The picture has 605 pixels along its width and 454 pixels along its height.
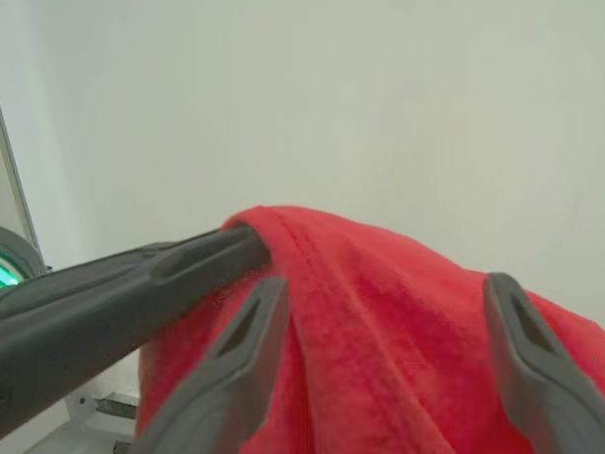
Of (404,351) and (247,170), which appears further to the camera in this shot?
(247,170)

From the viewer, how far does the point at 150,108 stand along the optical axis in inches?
30.98

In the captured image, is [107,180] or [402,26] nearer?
[402,26]

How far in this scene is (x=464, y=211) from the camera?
22.12 inches

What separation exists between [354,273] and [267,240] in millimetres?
28

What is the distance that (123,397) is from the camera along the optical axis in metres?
0.979

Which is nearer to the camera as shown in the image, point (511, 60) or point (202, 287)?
point (202, 287)

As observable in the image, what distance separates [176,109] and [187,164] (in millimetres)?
77

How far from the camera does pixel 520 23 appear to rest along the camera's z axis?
487 mm

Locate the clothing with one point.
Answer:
(403,398)

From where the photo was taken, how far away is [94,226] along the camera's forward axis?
0.920 meters

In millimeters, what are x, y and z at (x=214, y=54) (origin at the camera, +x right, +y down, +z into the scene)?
(-112, -226, 703)

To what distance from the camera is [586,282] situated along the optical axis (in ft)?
1.643

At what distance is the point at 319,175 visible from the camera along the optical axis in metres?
0.660

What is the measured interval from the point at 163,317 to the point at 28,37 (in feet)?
2.943

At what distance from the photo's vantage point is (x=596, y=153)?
1.542 feet

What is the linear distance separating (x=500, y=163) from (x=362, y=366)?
0.467 metres

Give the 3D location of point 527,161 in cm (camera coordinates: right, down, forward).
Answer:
(24.7, -7.5, 51.1)
